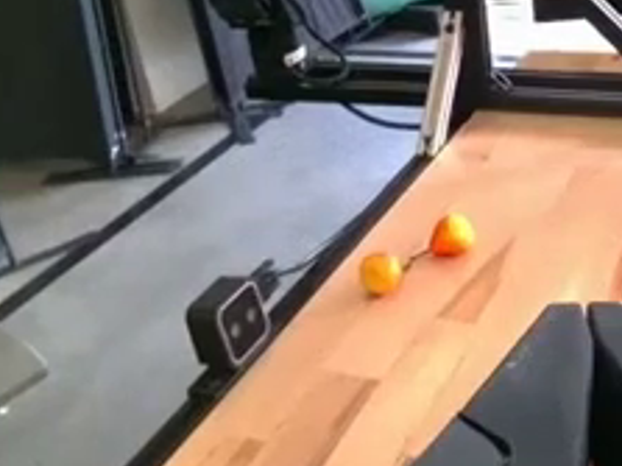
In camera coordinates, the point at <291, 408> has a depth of 59.1 cm.
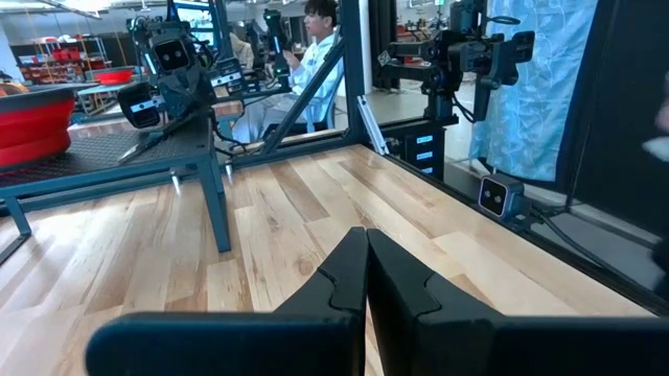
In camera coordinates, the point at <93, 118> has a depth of 154.7 cm.
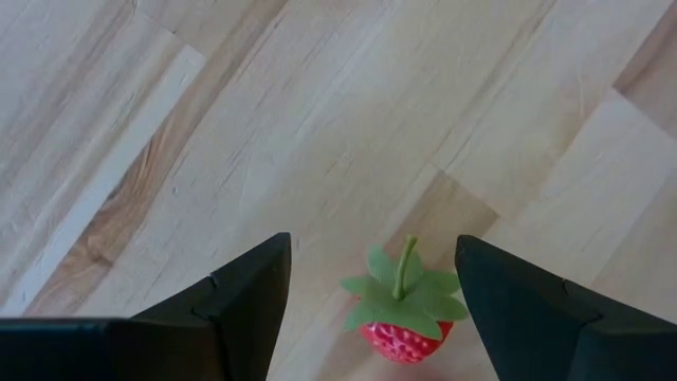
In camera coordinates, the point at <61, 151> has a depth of 11.9 cm.
